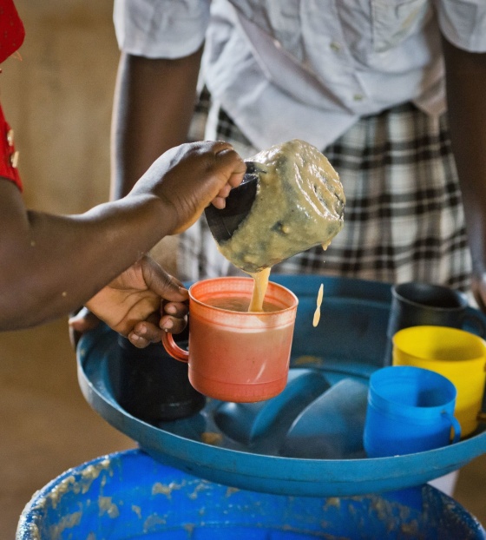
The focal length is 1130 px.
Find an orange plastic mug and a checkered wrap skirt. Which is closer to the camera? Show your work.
Orange plastic mug: at (237, 339), depth ~ 98.2 cm
Checkered wrap skirt: at (376, 204), depth ~ 149.1 cm
Compare the depths: 98.2 < 149.1
Answer: orange plastic mug
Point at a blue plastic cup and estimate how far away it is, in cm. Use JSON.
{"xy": [409, 411], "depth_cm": 104.1}
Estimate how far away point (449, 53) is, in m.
1.370
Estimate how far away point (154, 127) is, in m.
1.372
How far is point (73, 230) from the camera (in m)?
0.862
